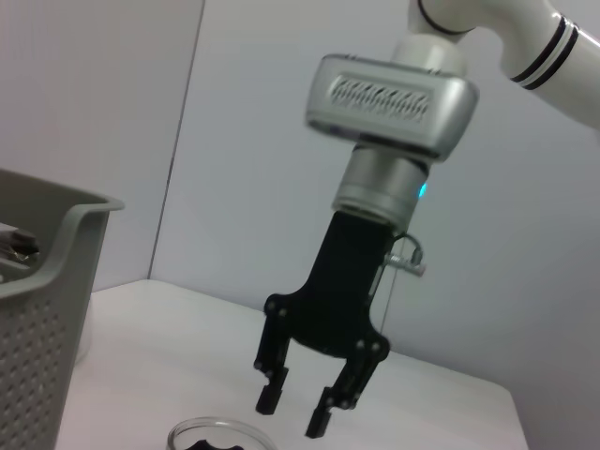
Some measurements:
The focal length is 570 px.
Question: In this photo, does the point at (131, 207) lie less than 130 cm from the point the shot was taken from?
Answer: yes

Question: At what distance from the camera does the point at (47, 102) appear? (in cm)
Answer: 63.2

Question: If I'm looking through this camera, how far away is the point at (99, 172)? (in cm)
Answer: 75.6

